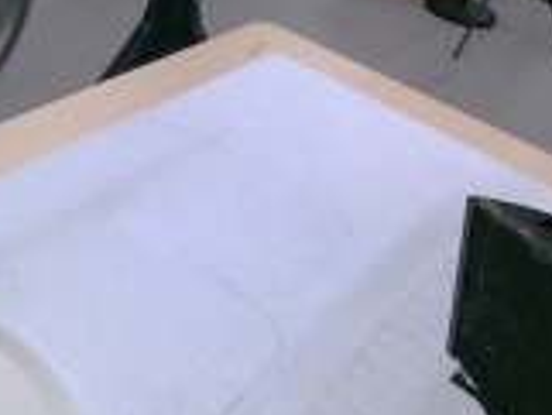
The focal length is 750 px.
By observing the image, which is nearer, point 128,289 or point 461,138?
point 128,289

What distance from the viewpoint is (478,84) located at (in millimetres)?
2498

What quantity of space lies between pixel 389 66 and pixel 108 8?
0.908m

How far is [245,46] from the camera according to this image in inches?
31.37

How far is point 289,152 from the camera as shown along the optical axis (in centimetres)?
62.5

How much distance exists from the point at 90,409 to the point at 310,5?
2.500 m

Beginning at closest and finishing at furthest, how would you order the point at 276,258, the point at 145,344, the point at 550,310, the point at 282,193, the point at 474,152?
the point at 550,310
the point at 145,344
the point at 276,258
the point at 282,193
the point at 474,152

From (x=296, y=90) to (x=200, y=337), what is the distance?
34.3 cm

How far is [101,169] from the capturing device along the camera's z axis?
535mm

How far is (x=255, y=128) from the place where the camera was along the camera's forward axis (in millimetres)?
641

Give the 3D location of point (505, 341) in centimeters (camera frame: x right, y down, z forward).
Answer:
(2.8, 1.7, 9.8)

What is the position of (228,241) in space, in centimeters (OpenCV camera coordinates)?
(-3.4, 2.3, 51.0)

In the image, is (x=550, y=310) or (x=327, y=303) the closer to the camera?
(x=550, y=310)

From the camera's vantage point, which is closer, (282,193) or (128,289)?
(128,289)

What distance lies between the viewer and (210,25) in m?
2.376

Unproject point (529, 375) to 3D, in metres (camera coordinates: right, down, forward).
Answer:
(0.029, 0.020, 0.093)

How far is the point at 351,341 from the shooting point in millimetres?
465

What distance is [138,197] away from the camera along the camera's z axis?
52.2 cm

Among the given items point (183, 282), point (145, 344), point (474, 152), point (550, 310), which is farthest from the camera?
point (474, 152)

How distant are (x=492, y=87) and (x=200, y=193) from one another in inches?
83.72

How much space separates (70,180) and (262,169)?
0.506 feet

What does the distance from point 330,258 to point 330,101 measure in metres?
0.233

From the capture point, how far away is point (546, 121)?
2.399 metres
